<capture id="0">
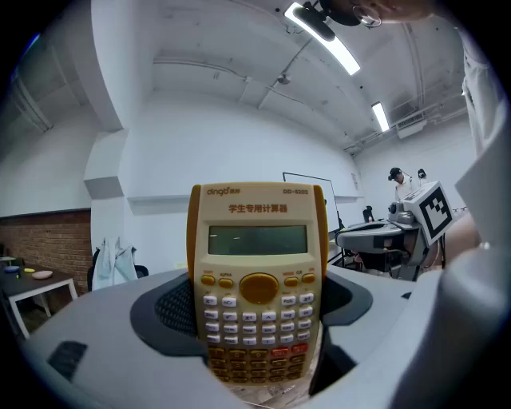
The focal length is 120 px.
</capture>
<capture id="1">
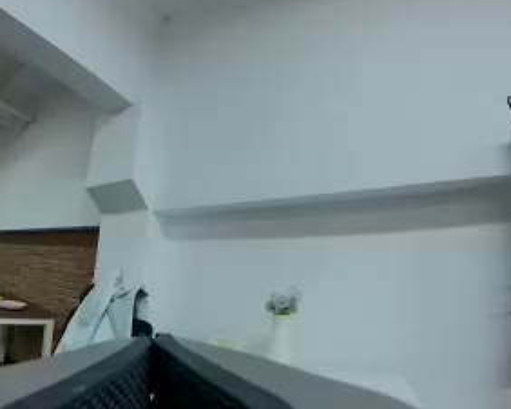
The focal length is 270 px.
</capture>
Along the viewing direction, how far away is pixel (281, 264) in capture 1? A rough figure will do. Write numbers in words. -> One hundred thirty-four centimetres.
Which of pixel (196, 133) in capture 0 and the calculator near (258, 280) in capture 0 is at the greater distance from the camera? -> Pixel (196, 133) in capture 0.
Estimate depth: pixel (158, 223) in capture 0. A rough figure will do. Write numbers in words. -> One hundred one centimetres.
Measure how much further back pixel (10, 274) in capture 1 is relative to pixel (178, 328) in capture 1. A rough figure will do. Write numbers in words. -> Fifty-six centimetres.
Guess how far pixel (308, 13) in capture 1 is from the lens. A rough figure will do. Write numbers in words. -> One hundred fifty centimetres.
